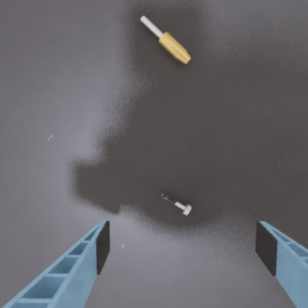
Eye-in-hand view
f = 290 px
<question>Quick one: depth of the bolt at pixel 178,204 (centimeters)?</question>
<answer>Somewhere near 20.0 centimeters.</answer>
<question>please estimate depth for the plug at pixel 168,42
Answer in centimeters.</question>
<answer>It's roughly 18.5 centimeters from the lens.</answer>
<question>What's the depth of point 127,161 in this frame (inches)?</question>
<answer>Close to 8.0 inches.</answer>
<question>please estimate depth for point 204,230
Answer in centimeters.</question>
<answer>Roughly 20.7 centimeters from the viewpoint.</answer>
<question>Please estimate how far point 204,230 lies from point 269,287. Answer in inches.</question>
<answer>Best guess: 2.5 inches.</answer>
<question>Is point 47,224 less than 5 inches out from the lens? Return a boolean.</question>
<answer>False</answer>
